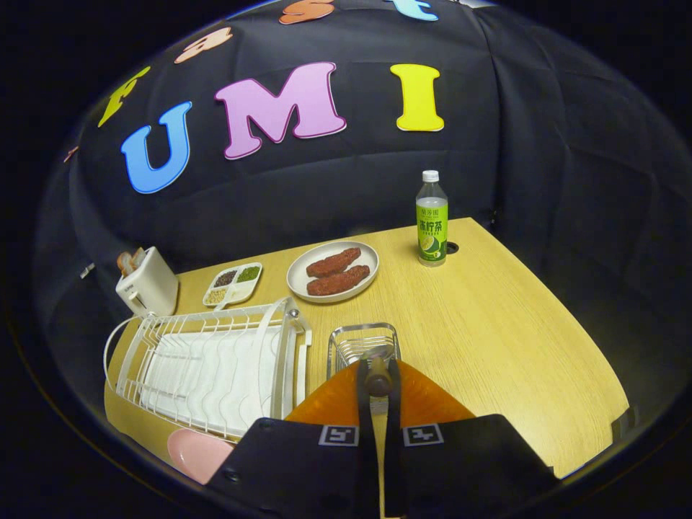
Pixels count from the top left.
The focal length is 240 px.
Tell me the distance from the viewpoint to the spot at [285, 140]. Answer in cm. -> around 57.3 centimeters
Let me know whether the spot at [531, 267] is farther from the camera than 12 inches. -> yep
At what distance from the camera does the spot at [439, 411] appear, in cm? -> around 7.3 centimeters
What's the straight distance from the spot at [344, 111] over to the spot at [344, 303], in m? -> around 0.584 meters
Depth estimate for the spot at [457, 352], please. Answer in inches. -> around 10.3 inches
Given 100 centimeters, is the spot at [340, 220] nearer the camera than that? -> yep
